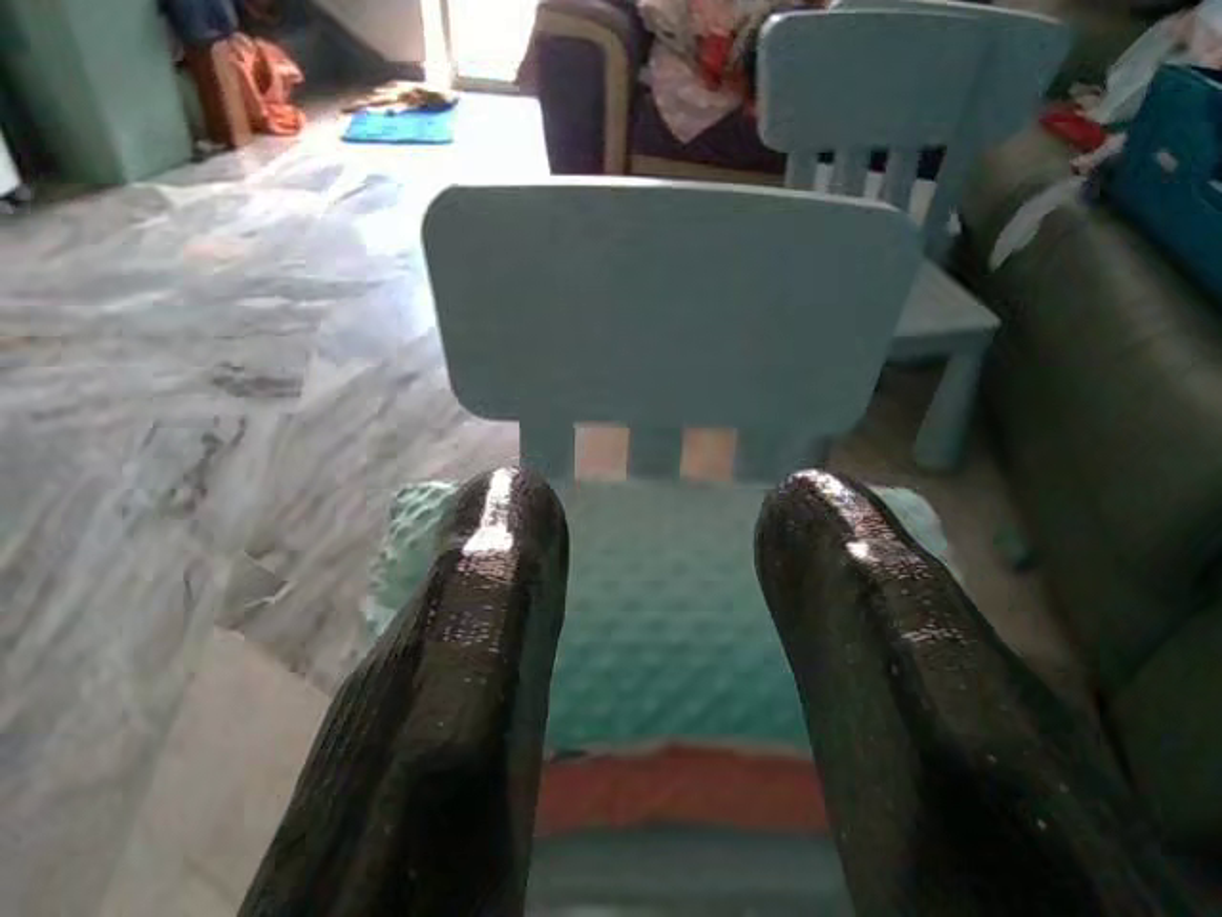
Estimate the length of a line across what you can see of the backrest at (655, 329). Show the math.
True size: about 36.9 cm
Opposite edges: (440, 329), (892, 329)
Size in the image = 892 - 440 = 452 px
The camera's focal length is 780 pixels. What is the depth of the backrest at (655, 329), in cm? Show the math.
Depth = focal length * true size / size in the image = 780 * 36.9 / 452 = 63.7 cm
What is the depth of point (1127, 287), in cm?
100.0
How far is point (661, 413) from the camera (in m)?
0.670
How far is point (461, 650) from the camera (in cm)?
6.4
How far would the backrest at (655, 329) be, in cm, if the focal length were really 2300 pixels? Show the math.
Depth = focal length * true size / size in the image = 2300 * 36.9 / 452 = 187.8 cm
